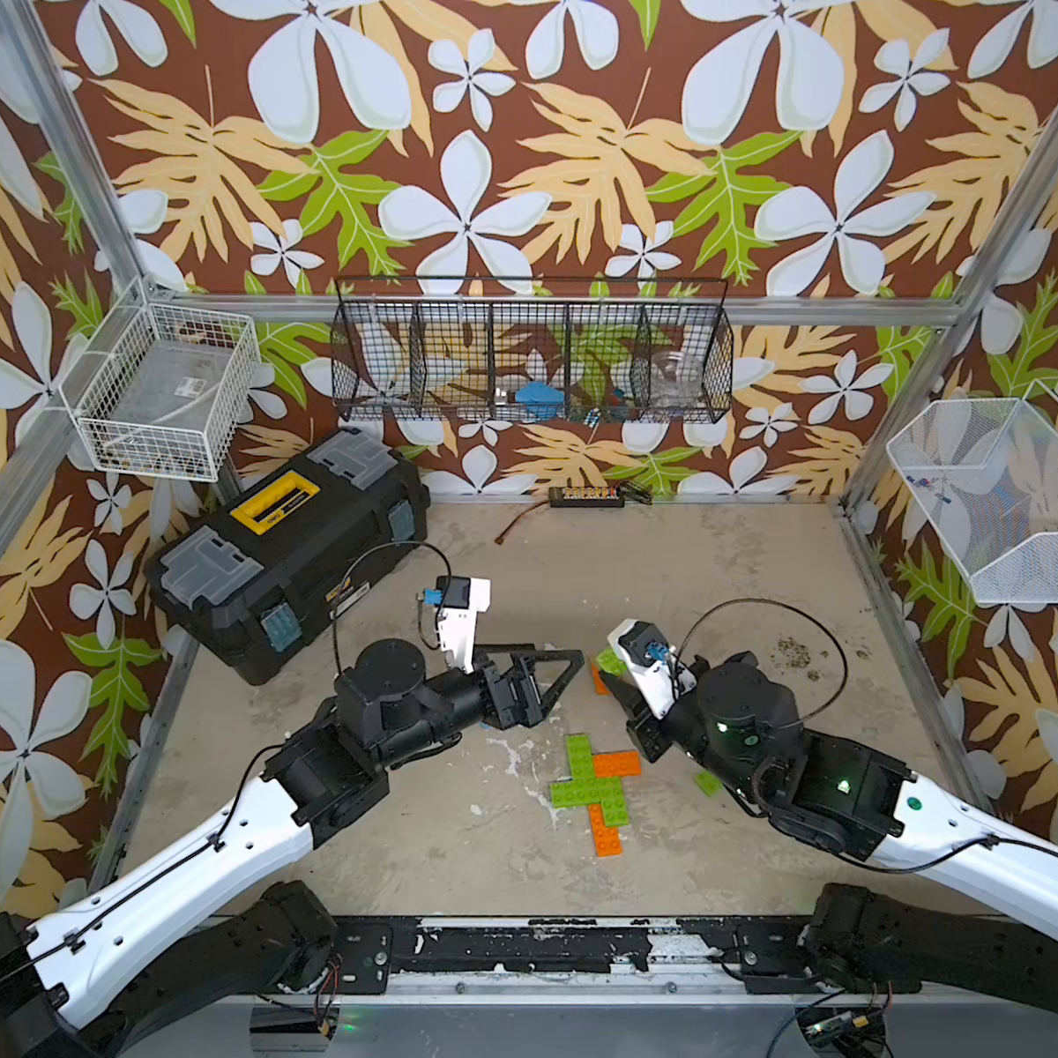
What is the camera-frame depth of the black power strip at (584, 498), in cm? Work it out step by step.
Edges: (547, 498), (622, 498)
True size ≈ 14.2 cm
Size in the image = 622 − 547 = 75 px
Focal length ≈ 650 px
Distance = focal length × true size ÷ size in the image = 650 × 14.2 ÷ 75 = 123.1 cm
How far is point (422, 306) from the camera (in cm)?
93.4
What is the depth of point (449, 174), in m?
0.822
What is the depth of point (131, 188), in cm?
83.7
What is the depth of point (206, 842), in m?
0.474
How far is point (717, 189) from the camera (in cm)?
83.6
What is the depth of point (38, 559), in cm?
74.5
